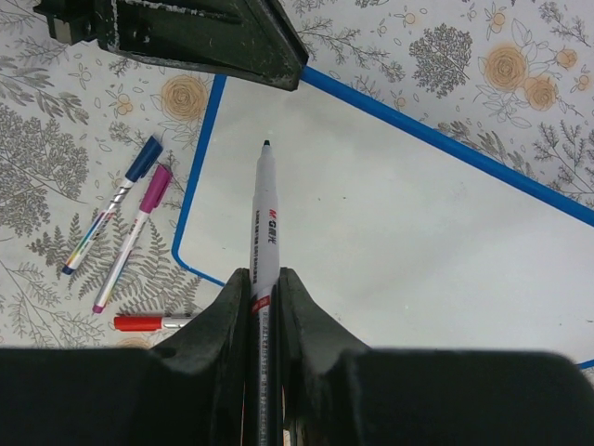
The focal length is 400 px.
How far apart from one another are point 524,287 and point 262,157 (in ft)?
0.621

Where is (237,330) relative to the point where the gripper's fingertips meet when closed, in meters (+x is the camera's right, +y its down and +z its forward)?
(-0.001, 0.004, -0.059)

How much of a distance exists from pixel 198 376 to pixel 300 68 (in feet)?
0.511

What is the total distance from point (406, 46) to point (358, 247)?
205mm

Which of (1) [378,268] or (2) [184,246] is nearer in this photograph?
(1) [378,268]

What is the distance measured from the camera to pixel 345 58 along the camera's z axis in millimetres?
357

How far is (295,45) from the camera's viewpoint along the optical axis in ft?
0.576

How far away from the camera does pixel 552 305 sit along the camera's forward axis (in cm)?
26.0

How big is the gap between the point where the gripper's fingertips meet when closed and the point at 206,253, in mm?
171

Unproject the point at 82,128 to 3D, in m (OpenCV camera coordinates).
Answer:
(-0.186, -0.082, 0.333)

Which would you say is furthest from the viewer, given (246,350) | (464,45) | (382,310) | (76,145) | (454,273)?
(464,45)

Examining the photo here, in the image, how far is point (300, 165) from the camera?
0.225 metres

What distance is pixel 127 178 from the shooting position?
333 millimetres

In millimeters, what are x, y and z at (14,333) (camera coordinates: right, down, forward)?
(-255, 99, 339)

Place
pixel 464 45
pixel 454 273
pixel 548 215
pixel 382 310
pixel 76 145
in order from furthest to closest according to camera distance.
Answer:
pixel 464 45 → pixel 76 145 → pixel 382 310 → pixel 454 273 → pixel 548 215

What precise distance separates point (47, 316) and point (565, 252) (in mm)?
392

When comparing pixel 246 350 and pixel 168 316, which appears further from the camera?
pixel 168 316

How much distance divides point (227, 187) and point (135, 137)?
0.141 meters

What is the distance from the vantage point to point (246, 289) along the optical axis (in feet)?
0.392

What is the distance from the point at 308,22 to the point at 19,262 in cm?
33.0

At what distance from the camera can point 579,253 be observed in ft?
0.734

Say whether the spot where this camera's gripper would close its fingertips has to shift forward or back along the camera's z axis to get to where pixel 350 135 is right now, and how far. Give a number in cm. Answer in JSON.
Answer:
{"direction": "forward", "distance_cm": 5.3}

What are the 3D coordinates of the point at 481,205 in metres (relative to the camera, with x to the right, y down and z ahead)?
(0.095, -0.009, 0.217)

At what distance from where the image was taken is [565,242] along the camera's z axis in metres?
0.221

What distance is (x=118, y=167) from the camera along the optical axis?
339mm

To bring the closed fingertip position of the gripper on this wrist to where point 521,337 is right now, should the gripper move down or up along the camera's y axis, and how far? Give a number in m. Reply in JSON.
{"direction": "down", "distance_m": 0.061}

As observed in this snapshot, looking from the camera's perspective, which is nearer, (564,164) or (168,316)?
(168,316)
